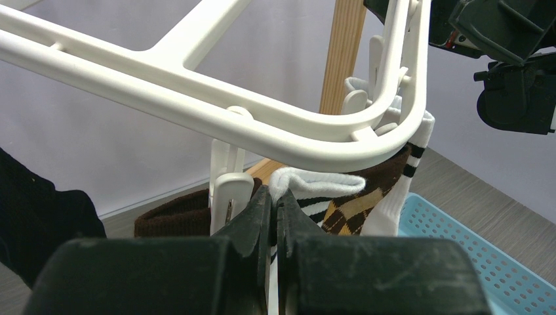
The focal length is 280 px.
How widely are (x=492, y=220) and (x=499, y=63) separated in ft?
1.498

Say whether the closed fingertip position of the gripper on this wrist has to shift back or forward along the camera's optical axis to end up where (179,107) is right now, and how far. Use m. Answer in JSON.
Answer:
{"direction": "back", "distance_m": 0.056}

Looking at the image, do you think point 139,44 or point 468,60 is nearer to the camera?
point 139,44

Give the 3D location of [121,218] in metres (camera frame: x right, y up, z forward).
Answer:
(-0.310, -0.118, 0.559)

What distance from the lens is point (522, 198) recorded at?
657 millimetres

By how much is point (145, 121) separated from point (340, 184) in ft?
1.556

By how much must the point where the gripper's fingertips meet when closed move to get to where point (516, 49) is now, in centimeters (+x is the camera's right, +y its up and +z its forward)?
(17.6, 9.8, 5.4)

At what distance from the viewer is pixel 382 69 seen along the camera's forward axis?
0.393 ft

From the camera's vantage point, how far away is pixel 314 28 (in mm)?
617

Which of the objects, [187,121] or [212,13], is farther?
[212,13]

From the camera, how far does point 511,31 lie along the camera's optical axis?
200mm

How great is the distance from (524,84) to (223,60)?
454mm

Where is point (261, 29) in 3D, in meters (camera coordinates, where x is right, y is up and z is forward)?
(-0.032, 0.253, 0.552)

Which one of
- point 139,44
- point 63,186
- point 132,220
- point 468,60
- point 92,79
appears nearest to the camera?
point 92,79

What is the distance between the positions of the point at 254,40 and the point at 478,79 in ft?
1.290

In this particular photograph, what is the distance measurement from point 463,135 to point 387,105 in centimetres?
77.3

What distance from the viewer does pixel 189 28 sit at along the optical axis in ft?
0.392

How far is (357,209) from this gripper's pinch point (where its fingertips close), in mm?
81

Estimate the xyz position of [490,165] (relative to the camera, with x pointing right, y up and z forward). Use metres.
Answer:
(0.534, -0.014, 0.701)

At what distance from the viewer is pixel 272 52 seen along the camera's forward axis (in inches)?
23.27

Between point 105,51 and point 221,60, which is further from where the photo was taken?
point 221,60

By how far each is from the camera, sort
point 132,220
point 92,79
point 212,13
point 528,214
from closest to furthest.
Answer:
1. point 92,79
2. point 212,13
3. point 132,220
4. point 528,214

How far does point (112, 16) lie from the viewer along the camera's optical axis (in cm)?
41.7

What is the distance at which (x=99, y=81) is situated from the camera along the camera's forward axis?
9.4 centimetres

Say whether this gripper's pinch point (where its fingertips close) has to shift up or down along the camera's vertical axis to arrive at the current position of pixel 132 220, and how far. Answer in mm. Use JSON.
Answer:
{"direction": "down", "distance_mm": 102}

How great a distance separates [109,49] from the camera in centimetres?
10.1

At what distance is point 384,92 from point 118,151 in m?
0.540
